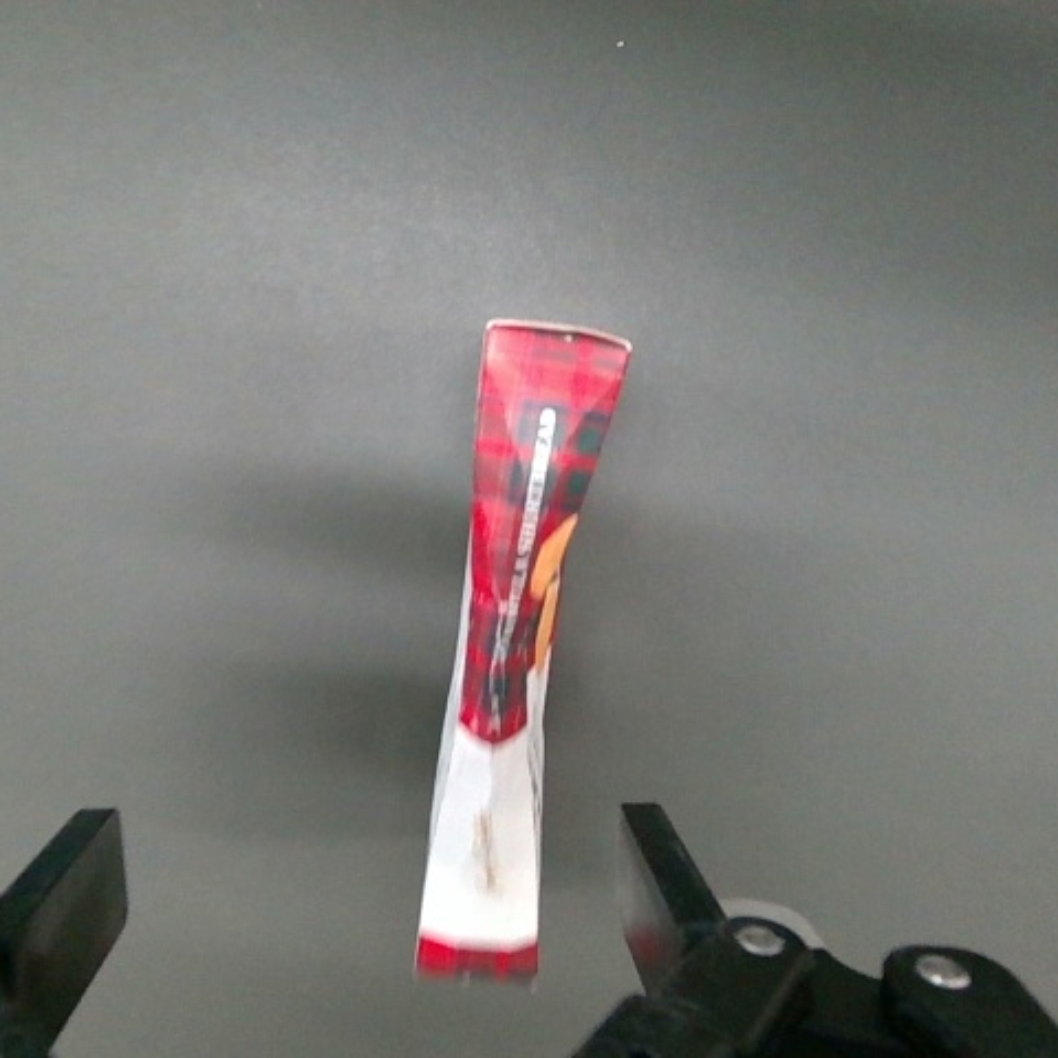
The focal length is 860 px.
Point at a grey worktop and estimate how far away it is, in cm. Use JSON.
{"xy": [47, 331], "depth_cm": 34.6}
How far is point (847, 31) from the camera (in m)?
0.314
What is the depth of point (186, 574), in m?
0.361
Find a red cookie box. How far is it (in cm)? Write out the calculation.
Pixel: (514, 638)
Edge pixels: (486, 974), (558, 326)
Size in pixels = √((558 − 486)² + (974 − 326)²) = 652 px
Actual size ≈ 20.7 cm
Distance = focal length × actual size ÷ size in pixels = 860 × 20.7 ÷ 652 = 27.3 cm
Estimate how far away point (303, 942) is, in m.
0.387
